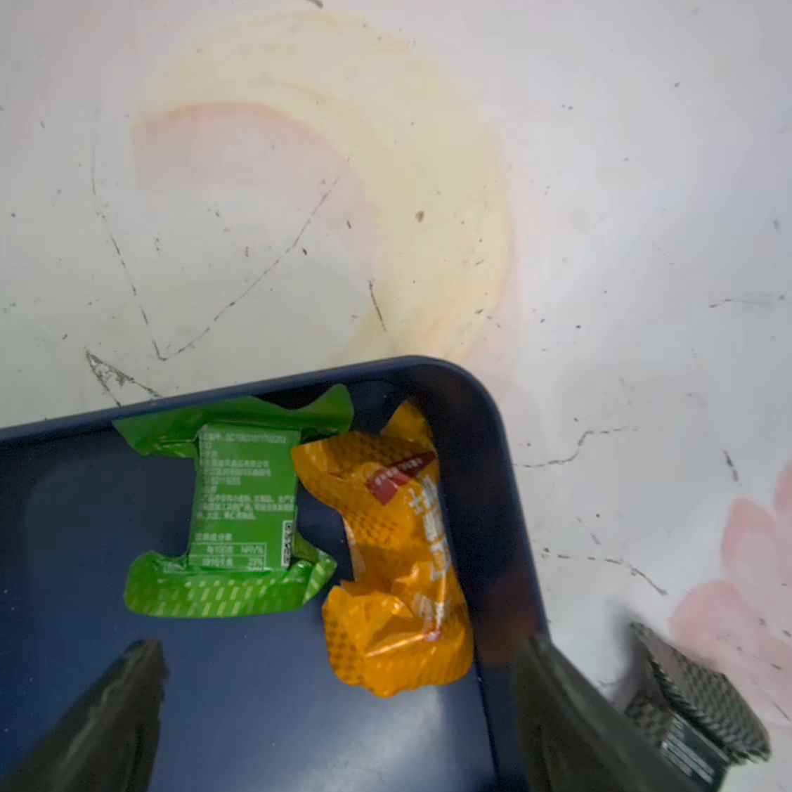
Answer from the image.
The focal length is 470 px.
**Question:** Tapping the orange packet at column 396, row 565 on its right side as the camera sees it: will that move the orange packet at column 396, row 565 away from the green packet at column 239, row 513?
**Answer:** No.

**Question:** Between the green packet at column 239, row 513 and the orange packet at column 396, row 565, which would max() with key set to pixel x return, the orange packet at column 396, row 565 or the green packet at column 239, row 513?
**Answer:** The orange packet.

